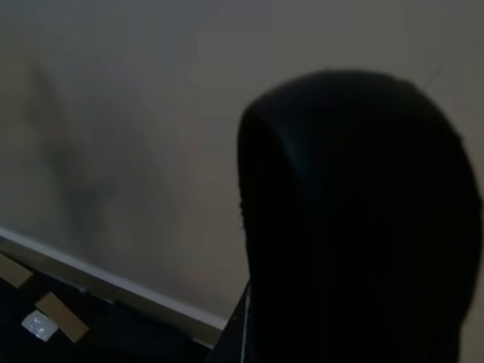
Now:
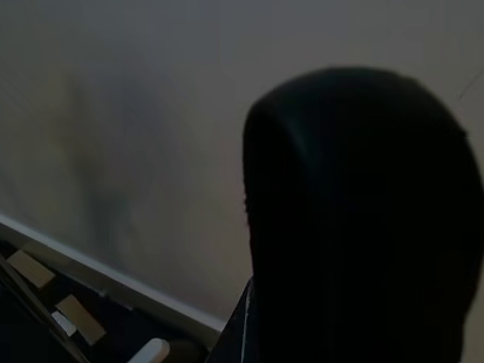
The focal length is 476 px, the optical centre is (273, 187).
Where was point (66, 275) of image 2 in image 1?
[44, 273]
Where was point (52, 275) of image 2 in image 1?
[29, 274]
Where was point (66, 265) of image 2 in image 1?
[44, 263]
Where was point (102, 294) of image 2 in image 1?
[82, 290]
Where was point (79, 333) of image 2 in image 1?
[60, 331]
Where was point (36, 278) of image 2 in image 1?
[13, 277]
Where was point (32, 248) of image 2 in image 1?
[6, 248]
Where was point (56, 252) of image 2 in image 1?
[33, 251]
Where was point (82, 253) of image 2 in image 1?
[60, 251]
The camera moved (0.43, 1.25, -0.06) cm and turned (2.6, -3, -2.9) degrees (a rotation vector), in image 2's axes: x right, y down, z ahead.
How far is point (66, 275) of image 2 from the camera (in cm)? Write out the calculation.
In image 1: (44, 273)
Lens distortion: small
Corrected for the turn = (44, 273) rotated by (-2.6, 3, 2.9) degrees = (68, 282)
Parallax in y = 282 - 275 = 7 px, too small to triangulate
Depth by eye ≈ 82.8 cm
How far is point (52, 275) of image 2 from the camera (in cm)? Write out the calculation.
In image 1: (29, 274)
Lens distortion: small
Corrected for the turn = (29, 274) rotated by (-2.6, 3, 2.9) degrees = (53, 282)
Parallax in y = 282 - 275 = 7 px, too small to triangulate
Depth by eye ≈ 83.3 cm
